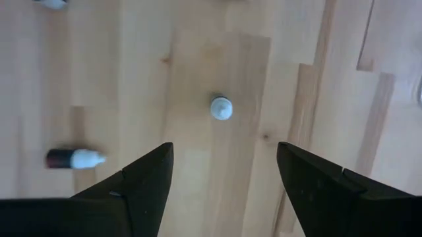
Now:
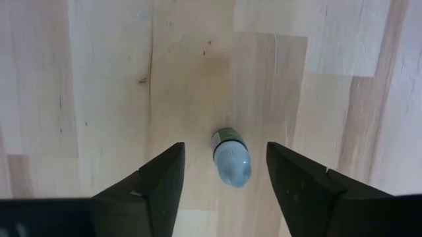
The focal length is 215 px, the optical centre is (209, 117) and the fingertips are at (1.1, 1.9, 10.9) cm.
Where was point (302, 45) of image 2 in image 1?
[267, 43]
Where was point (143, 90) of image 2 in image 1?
[166, 66]
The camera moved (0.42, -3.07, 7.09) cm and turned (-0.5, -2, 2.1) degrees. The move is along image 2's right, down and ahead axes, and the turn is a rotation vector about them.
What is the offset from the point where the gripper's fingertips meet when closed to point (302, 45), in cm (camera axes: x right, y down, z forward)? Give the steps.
Same point in image 1: (267, 43)
Lens distortion: small
With the camera's turn undone = (267, 43) rotated by (0.5, 2, -2.1) degrees = (272, 38)
Disparity in x = 272 - 302 = -30 px
Pixels from centre = 272 - 209 = 63 px
Depth = (focal length * move right - pixels from centre * move ahead) / disparity = (215 * 0.42 - 63 * 7.09) / (-30) = (90.3 - 446.67) / (-30) = -356.37 / (-30) = 11.9 cm
Right of the camera = (x - centre x) * depth / focal length = (302 - 209) * 11.9 / 215 = 5.1 cm
Down from the camera = (y - centre y) * depth / focal length = (45 - 117) * 11.9 / 215 = -4.0 cm
From the fingertips = (right, down, depth) - fingertips = (5.1, -4.0, 11.9) - (1.1, 1.9, 10.9) = (4.0, -5.9, 1.0) cm
Between the fingers? no
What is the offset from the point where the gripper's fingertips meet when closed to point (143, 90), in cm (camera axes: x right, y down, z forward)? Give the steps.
Same point in image 1: (166, 66)
Lens distortion: small
With the camera's turn undone = (166, 66) rotated by (0.5, 2, -2.1) degrees = (172, 66)
Disparity in x = 172 - 143 = 29 px
Pixels from centre = 172 - 209 = -37 px
Depth = (focal length * move right - pixels from centre * move ahead) / disparity = (215 * 0.42 - (-37) * 7.09) / 29 = (90.3 - (-262.33)) / 29 = 352.63 / 29 = 12.2 cm
Right of the camera = (x - centre x) * depth / focal length = (143 - 209) * 12.2 / 215 = -3.7 cm
Down from the camera = (y - centre y) * depth / focal length = (90 - 117) * 12.2 / 215 = -1.5 cm
From the fingertips = (right, down, depth) - fingertips = (-3.7, -1.5, 12.2) - (1.1, 1.9, 10.9) = (-4.8, -3.4, 1.3) cm
Between the fingers? no
